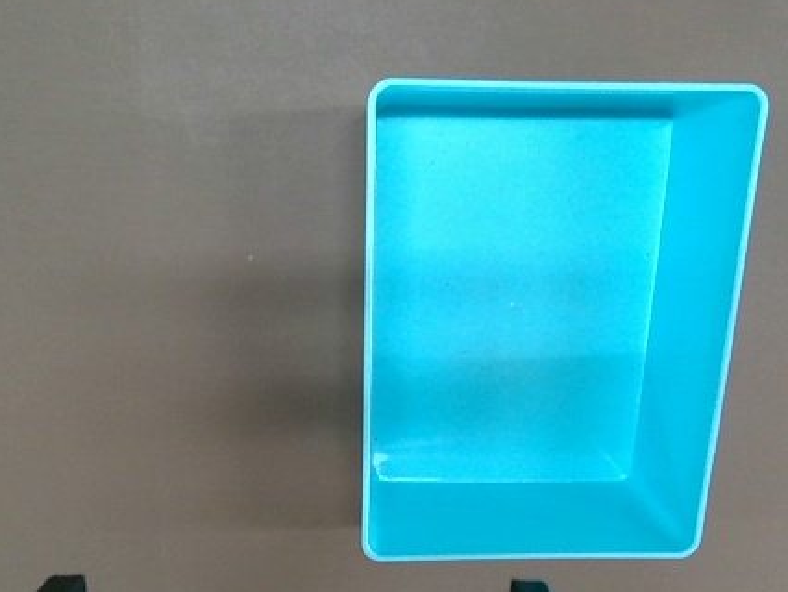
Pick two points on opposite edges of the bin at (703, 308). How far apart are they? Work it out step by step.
True size ≈ 25.6 cm
Edges: (366, 320), (734, 325)
Size in the image = √((734 - 366)² + (325 - 320)²) = 368 px
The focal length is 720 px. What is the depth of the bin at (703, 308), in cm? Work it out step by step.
Depth = focal length × true size / size in the image = 720 × 25.6 / 368 = 50.1 cm
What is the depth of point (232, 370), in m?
0.566
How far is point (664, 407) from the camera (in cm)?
53.9
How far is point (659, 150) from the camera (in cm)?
52.9
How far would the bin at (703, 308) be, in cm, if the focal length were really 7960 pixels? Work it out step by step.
Depth = focal length × true size / size in the image = 7960 × 25.6 / 368 = 553.7 cm
